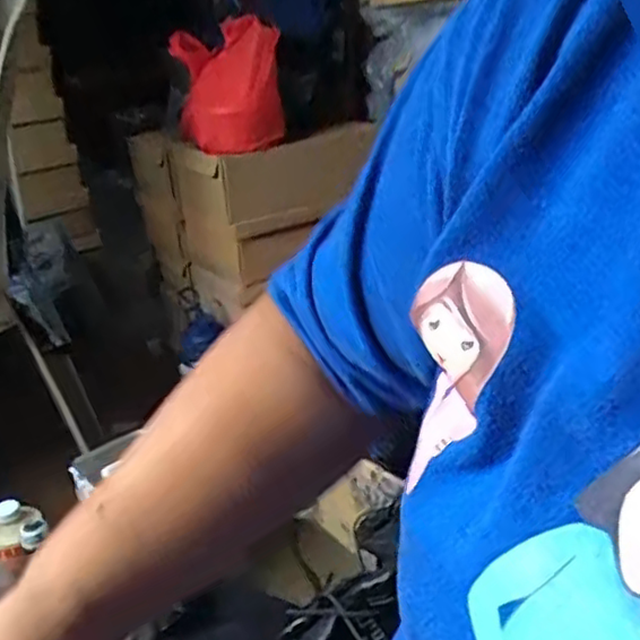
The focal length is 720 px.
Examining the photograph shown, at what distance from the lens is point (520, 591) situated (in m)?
0.18

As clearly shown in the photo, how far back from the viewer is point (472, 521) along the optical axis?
0.643ft

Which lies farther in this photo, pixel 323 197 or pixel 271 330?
pixel 323 197

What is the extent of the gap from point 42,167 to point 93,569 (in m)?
1.56

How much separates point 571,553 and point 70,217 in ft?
6.18

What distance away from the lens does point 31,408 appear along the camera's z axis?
1.25 m

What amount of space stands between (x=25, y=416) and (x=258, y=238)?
0.53m

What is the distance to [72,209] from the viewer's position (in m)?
1.91

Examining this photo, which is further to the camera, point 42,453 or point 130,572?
point 42,453

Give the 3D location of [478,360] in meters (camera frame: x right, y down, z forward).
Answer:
(0.046, 0.012, 0.209)

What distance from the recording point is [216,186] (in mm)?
1119

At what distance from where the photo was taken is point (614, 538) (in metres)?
0.17

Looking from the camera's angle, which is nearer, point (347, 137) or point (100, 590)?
point (100, 590)

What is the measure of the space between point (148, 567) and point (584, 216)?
9.25 inches

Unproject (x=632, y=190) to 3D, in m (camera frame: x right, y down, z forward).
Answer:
(0.079, -0.033, 0.184)

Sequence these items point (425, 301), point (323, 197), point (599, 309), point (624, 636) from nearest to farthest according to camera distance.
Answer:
1. point (624, 636)
2. point (599, 309)
3. point (425, 301)
4. point (323, 197)

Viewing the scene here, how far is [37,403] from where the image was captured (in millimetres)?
1255

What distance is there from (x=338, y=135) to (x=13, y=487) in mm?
866

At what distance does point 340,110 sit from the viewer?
1.23 metres

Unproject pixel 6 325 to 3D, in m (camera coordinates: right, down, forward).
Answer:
(-0.414, 0.007, 0.939)

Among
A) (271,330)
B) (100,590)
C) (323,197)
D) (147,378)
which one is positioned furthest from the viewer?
(147,378)

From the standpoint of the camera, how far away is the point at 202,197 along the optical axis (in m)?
1.14

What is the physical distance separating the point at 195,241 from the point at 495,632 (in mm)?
1057
